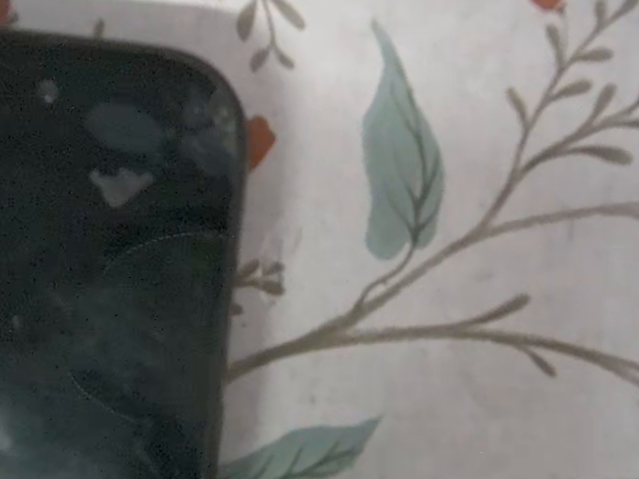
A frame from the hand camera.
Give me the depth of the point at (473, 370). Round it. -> 10 centimetres.
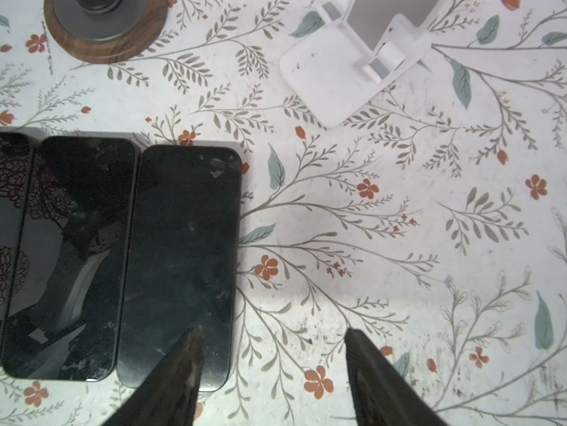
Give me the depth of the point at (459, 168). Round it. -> 18 centimetres.
